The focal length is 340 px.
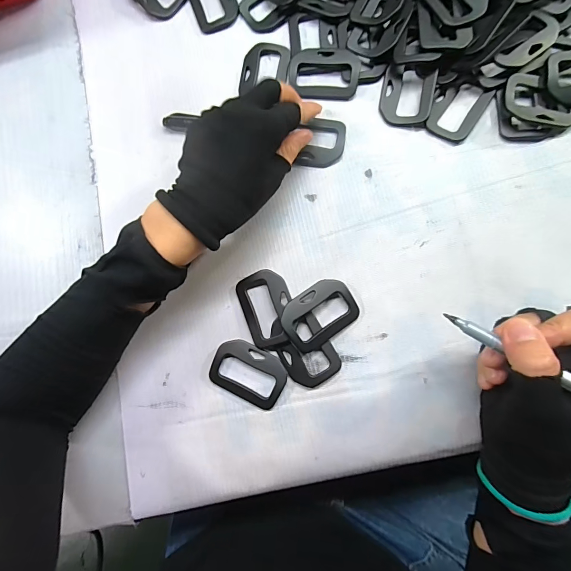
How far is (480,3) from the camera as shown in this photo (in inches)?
10.65

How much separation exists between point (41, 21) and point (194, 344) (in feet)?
1.195

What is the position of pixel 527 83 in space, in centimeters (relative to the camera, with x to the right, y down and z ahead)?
(19.5, -16.4, 28.1)

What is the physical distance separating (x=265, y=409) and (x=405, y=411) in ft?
0.360

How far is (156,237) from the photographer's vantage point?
226mm

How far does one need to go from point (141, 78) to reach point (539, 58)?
13.61 inches

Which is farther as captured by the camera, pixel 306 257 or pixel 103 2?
pixel 103 2

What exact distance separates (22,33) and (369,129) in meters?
0.364

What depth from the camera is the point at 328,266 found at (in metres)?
0.289

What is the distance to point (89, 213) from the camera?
30.3 centimetres

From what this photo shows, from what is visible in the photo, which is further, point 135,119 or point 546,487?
point 135,119

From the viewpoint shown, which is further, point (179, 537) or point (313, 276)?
point (179, 537)

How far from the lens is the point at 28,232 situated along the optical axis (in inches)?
12.01

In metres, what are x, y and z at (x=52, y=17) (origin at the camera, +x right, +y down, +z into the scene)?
(-0.238, -0.273, 0.325)

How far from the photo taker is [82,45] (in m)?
0.320

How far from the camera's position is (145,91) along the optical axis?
312 millimetres

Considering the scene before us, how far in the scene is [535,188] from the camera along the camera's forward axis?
0.281 metres

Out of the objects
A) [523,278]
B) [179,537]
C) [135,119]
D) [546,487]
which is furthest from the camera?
[179,537]

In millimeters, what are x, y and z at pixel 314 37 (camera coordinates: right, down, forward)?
(26, -227, 305)

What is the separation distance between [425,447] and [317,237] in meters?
0.184

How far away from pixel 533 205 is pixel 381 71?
0.167 m

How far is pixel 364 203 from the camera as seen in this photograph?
11.48 inches

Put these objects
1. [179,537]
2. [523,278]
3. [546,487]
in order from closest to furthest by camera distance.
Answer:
[546,487] < [523,278] < [179,537]
